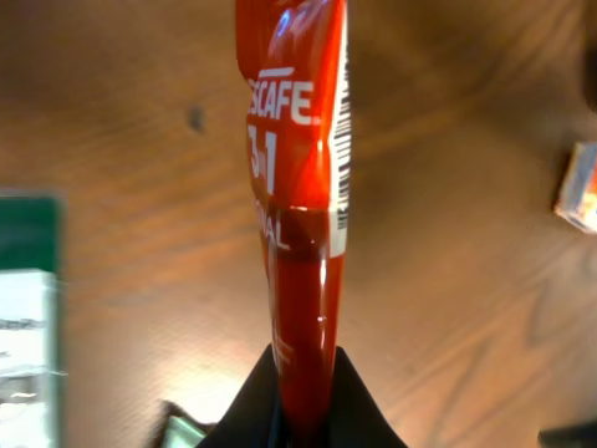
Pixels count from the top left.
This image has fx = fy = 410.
For my depth test, please say which of pixel column 57, row 296 and pixel column 352, row 312 is the farther object. Return JSON.
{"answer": "pixel column 352, row 312"}

Pixel column 411, row 65 nearer to the lens than pixel column 11, row 426? Return JSON.
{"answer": false}

How far from the camera would you say pixel column 93, row 166 is in millimeters? A rough figure will do. Return JSON.
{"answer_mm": 236}

